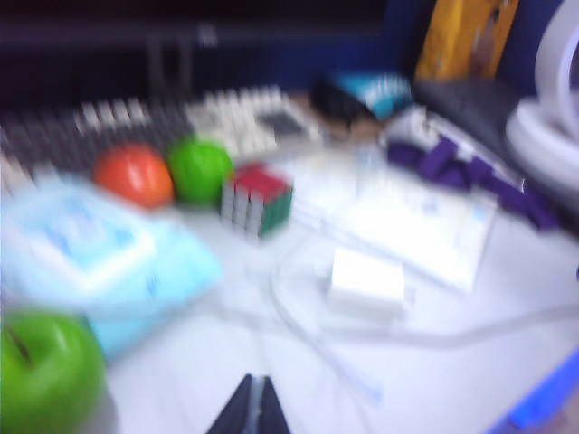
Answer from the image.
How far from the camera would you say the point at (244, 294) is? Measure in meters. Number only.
0.389
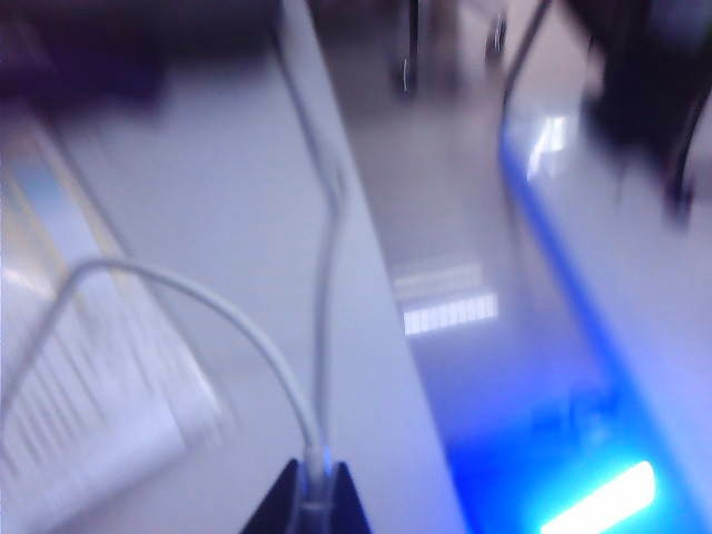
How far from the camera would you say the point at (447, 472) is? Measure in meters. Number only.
0.235
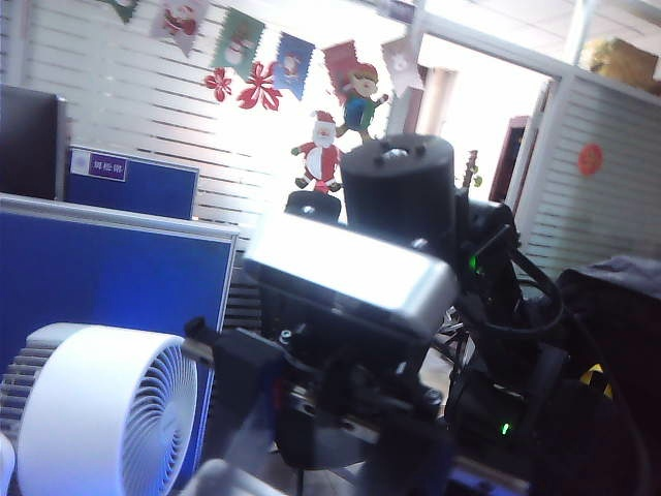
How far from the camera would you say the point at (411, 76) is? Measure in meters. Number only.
2.076
